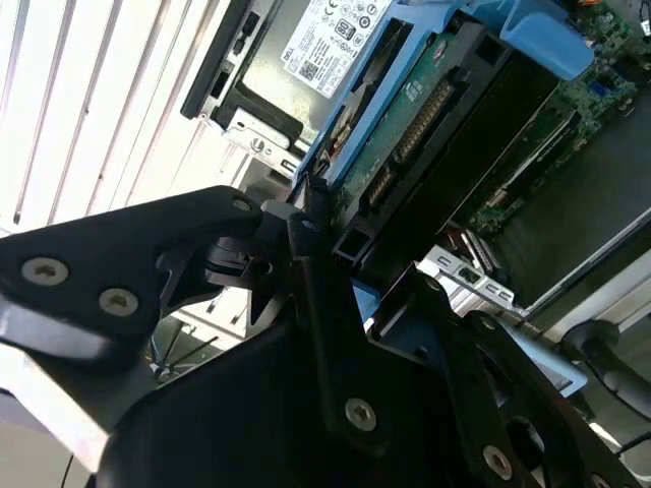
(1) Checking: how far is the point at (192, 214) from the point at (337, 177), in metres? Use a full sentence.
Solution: In the real scene, the point at (192, 214) and the point at (337, 177) are separated by 0.065m, point to point.
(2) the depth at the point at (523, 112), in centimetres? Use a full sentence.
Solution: From where the picture was taken, the point at (523, 112) is about 10.0cm away.
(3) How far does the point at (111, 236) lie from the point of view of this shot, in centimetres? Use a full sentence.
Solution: Looking through the camera, the point at (111, 236) is about 7.9cm away.
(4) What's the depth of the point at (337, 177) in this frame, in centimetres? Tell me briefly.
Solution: The point at (337, 177) is at a depth of 14.8cm.
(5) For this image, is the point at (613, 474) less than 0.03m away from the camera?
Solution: No
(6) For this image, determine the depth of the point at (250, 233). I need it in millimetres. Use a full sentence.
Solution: The camera sees the point at (250, 233) at a depth of 109mm.
